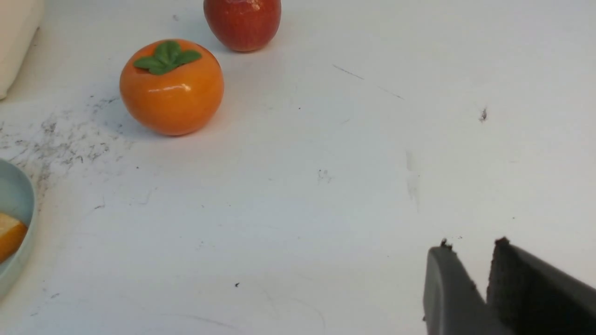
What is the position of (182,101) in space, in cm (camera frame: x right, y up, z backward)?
(-9.6, 5.7, -32.7)

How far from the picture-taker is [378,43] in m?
0.466

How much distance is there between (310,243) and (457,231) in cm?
9.5

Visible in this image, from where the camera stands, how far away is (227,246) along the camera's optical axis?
27.3cm

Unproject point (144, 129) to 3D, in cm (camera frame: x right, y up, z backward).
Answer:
(-14.3, 4.0, -37.2)

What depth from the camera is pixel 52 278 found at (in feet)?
0.862

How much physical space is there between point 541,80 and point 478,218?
0.194m

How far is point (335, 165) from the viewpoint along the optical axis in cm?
32.5

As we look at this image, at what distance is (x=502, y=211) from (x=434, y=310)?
8.60 inches

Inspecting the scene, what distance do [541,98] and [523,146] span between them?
75 mm

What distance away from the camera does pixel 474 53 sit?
0.438 meters

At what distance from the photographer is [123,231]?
0.944ft

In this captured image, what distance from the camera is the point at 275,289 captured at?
9.78 inches

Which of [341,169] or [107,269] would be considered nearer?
[107,269]

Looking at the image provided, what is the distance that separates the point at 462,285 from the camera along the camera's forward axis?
0.092 m

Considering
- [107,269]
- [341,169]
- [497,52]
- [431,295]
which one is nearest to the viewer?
[431,295]

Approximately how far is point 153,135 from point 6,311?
0.558ft

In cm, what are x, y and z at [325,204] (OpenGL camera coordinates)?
(1.3, -2.0, -29.6)

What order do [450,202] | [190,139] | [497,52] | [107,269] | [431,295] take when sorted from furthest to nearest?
[497,52] → [190,139] → [450,202] → [107,269] → [431,295]

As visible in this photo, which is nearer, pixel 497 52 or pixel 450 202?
pixel 450 202

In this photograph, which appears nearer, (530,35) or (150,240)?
(150,240)

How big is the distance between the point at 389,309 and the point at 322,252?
0.054 metres

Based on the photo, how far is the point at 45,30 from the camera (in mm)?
541
